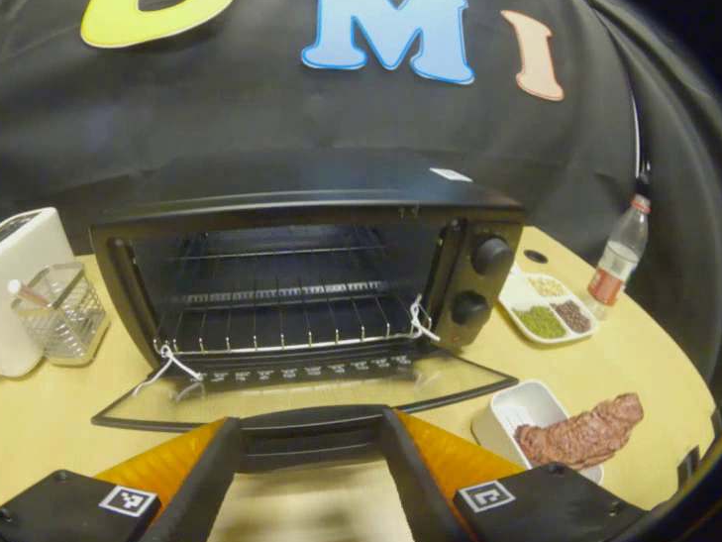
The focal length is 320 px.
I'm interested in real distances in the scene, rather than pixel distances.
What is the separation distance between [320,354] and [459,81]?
1.998 ft

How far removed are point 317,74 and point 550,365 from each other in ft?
1.951

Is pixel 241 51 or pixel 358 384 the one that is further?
pixel 241 51

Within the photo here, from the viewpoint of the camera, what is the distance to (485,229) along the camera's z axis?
24.9 cm

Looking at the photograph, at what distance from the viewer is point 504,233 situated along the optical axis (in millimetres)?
257

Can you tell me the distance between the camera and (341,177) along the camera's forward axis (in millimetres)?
255

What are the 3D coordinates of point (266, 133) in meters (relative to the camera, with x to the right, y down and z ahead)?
(-0.148, -0.264, 0.468)

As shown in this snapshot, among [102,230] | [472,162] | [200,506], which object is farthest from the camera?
[472,162]

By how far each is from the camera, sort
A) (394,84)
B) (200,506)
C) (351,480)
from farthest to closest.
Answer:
(394,84)
(351,480)
(200,506)

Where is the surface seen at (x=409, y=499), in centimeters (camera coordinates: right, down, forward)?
(2.2, 9.0, 8.3)

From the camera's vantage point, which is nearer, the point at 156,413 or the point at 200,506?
the point at 200,506

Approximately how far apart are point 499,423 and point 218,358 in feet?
0.916

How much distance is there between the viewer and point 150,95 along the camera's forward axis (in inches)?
14.08

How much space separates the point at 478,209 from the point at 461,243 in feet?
0.118

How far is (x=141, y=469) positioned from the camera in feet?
0.226

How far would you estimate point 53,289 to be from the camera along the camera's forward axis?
0.885ft

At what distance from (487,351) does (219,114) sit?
55.5 centimetres

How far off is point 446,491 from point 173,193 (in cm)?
26.8

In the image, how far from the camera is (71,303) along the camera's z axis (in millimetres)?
261

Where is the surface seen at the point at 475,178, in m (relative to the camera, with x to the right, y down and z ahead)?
(0.259, -0.226, 0.640)

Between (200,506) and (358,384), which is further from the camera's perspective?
(358,384)

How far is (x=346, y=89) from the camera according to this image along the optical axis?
46.5 cm

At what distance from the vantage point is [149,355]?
24.2cm
